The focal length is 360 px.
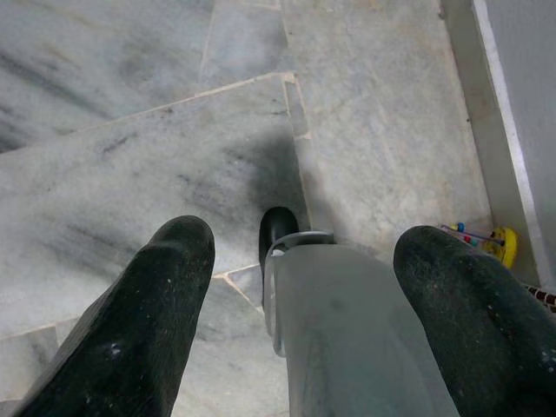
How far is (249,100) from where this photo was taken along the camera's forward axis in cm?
63.1

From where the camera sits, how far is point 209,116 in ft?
2.06

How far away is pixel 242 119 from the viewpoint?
63.1cm

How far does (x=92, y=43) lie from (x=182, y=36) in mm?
157

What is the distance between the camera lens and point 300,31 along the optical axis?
63.1cm

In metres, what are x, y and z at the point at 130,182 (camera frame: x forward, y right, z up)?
(0.626, -0.269, 0.045)

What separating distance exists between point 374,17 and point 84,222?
0.63 metres

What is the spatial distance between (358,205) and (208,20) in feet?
1.38

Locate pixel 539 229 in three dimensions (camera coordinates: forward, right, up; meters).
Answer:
(0.557, 0.396, -0.034)

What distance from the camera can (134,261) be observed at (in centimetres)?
7.2

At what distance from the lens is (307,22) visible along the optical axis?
63.1cm

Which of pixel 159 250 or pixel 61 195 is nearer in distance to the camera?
pixel 159 250

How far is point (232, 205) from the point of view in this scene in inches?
24.99

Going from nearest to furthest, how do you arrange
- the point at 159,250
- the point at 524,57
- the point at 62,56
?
the point at 159,250
the point at 524,57
the point at 62,56

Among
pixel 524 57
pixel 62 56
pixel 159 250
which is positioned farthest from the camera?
pixel 62 56

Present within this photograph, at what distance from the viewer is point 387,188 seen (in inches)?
25.18

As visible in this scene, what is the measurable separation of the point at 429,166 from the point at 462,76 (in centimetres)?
16.5

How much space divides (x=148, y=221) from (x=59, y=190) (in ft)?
0.55

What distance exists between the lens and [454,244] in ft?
0.27

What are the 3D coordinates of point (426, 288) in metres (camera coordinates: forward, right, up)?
(0.086, 0.034, -0.020)

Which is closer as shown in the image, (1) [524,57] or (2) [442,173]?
(1) [524,57]

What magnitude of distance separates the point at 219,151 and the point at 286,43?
224 millimetres
